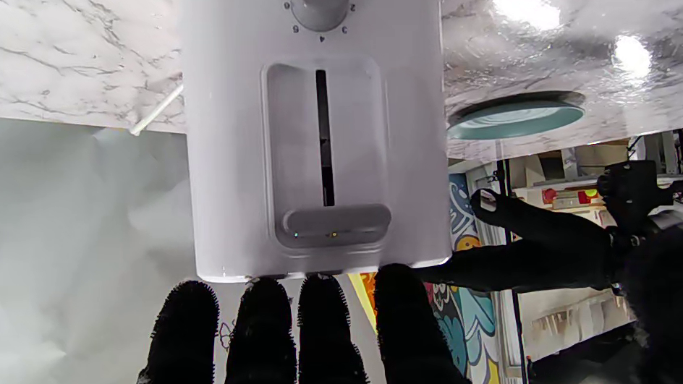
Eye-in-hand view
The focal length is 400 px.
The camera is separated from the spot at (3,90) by 14.4 inches.
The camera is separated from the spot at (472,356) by 48.7 inches.
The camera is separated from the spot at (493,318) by 51.2 inches.
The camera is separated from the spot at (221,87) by 6.8 inches.
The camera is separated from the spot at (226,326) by 33.0 inches.
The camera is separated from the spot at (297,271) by 6.8 inches.
